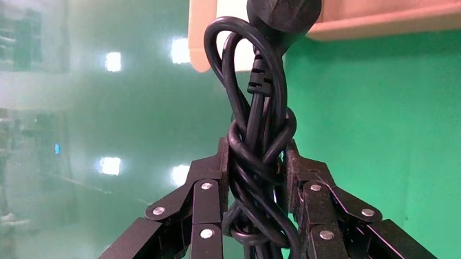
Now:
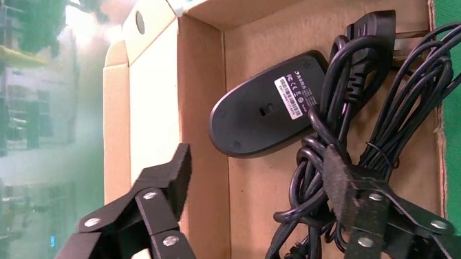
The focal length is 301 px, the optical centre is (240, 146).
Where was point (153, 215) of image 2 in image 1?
on the gripper
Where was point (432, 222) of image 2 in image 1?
on the gripper
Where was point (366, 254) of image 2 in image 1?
on the gripper
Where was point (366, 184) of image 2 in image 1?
on the gripper
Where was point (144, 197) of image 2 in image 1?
on the gripper
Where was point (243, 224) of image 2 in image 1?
out of view
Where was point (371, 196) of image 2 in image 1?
on the gripper
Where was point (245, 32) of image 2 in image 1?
out of view
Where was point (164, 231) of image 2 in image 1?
on the gripper
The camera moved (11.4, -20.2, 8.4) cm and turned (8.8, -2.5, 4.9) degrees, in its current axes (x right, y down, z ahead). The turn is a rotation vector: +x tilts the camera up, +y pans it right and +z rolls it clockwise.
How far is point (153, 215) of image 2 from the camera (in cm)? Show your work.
Match in image 1: it moves with the camera, so can't triangulate
Depth ≈ 10.4 cm
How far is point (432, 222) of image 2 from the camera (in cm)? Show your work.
Match in image 1: it moves with the camera, so can't triangulate
Depth ≈ 10.3 cm
